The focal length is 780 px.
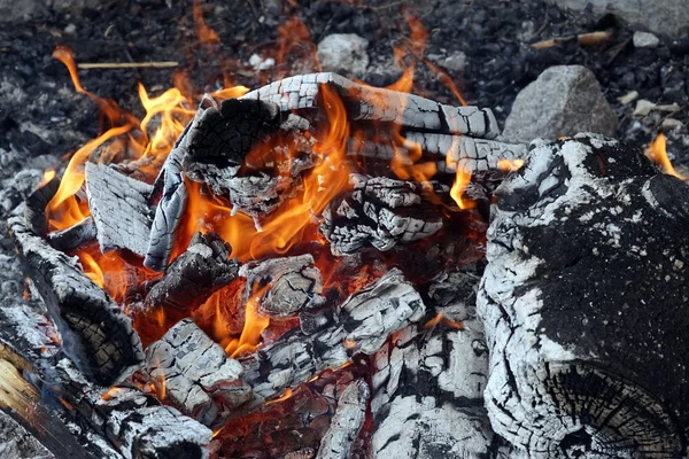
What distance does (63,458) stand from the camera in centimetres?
233

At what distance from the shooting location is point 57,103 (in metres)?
4.15

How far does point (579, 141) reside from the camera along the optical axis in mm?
2324

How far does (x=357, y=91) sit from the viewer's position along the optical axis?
2.48 metres

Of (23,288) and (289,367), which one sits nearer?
(289,367)

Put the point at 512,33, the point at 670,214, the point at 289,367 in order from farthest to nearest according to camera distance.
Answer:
the point at 512,33, the point at 289,367, the point at 670,214

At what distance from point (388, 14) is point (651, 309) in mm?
3046

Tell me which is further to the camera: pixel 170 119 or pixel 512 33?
pixel 512 33

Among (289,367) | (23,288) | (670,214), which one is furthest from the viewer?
(23,288)

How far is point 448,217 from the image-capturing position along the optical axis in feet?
8.87

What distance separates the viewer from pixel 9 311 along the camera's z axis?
8.55 ft

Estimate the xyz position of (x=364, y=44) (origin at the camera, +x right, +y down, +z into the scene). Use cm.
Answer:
(11, -105, 441)

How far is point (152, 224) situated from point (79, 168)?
18.8 inches

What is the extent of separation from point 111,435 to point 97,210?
82 centimetres

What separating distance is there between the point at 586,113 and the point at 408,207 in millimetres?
1476

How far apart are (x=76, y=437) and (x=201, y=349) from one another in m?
0.43

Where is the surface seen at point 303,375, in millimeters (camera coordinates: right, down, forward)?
(-129, 465, 2479)

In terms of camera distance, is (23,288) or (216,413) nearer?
(216,413)

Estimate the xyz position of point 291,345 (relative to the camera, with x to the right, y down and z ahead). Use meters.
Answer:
(-0.17, 0.38, 2.52)

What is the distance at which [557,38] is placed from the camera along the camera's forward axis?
13.8 ft

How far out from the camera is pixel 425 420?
2.25 metres

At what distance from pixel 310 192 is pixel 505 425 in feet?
3.32

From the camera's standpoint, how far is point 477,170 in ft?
8.49
